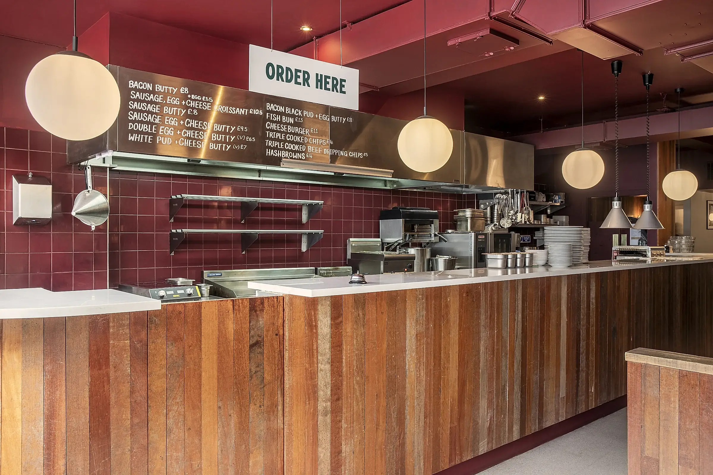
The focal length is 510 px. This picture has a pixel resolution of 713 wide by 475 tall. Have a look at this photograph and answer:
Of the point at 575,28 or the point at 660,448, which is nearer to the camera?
the point at 660,448

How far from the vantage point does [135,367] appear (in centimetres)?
223

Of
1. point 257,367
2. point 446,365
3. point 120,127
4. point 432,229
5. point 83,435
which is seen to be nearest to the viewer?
point 83,435

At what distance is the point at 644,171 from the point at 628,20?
5.73 meters

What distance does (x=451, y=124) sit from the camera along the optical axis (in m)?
6.34

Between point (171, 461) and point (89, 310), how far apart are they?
2.58 feet

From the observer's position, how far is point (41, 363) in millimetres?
2068

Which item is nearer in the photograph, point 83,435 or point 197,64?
point 83,435

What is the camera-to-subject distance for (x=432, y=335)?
301 cm

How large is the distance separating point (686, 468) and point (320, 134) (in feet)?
12.0

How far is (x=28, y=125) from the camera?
4211 mm

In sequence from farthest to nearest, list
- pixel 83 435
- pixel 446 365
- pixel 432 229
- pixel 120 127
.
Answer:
pixel 432 229, pixel 120 127, pixel 446 365, pixel 83 435

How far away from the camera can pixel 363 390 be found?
274cm

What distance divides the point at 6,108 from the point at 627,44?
4846mm

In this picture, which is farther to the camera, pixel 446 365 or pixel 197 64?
pixel 197 64

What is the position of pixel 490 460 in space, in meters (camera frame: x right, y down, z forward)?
(0.91, 1.52, 3.43)

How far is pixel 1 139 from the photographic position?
3.92 m

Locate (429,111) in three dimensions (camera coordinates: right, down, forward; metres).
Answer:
(0.87, -1.50, 6.04)

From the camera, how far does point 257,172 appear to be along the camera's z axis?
16.0 feet

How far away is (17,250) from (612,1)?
459 cm

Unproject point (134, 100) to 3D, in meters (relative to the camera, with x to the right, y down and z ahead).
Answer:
(-1.63, -1.00, 3.71)

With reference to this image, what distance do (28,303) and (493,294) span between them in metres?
2.59

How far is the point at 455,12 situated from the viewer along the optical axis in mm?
3643
